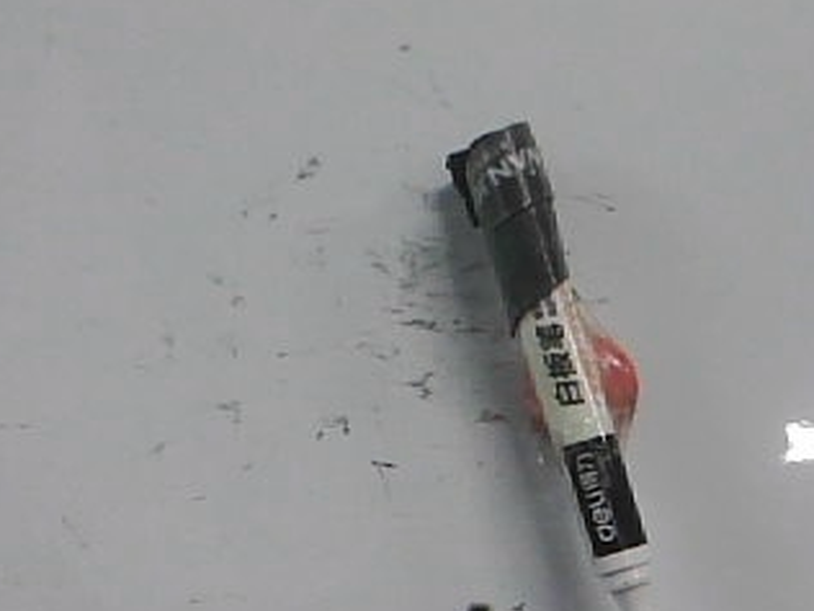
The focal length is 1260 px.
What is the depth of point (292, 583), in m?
0.328
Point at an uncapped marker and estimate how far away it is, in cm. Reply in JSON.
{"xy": [570, 400], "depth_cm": 30.8}
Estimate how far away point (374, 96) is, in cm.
33.8
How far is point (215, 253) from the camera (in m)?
0.335
